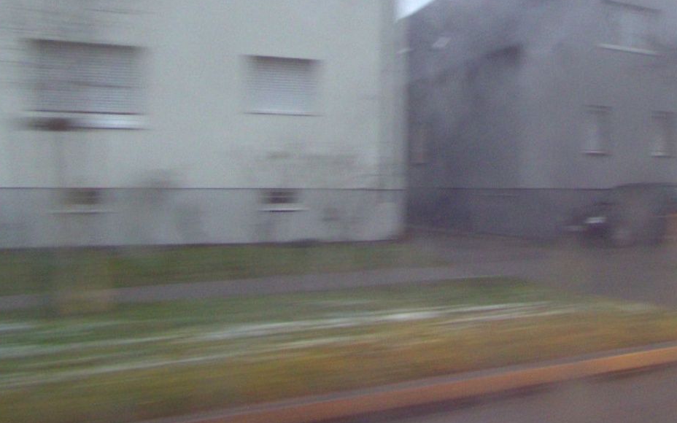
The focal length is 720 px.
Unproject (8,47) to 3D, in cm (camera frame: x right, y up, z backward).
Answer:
(-578, 283, -1388)

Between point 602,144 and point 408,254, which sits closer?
point 408,254

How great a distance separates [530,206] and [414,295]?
9862mm

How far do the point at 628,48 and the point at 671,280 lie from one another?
10.4 meters

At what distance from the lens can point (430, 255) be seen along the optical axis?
501 inches

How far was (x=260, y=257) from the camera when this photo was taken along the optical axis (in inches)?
482

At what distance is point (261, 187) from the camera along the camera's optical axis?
1508 cm

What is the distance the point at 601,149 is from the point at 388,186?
6.31 m

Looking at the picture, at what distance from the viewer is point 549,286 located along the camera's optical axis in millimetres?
8891

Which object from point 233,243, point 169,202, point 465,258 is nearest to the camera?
point 465,258

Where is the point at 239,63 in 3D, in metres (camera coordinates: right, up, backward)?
(-1.91, 2.86, -14.76)

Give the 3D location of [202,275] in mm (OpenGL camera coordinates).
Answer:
(-1896, -865, -10900)

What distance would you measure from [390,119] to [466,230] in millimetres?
4485

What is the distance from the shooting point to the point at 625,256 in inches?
497

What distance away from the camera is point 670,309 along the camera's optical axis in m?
7.29

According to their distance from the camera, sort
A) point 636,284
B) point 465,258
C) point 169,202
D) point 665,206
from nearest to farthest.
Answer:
point 636,284 < point 465,258 < point 169,202 < point 665,206

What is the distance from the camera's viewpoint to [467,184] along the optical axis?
65.1 feet

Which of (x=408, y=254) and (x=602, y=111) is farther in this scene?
(x=602, y=111)

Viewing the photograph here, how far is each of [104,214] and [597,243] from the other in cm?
975

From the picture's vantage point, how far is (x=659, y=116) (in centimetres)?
1901

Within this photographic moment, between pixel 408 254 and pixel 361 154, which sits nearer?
pixel 408 254

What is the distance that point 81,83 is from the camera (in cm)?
724

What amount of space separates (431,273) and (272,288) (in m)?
2.38
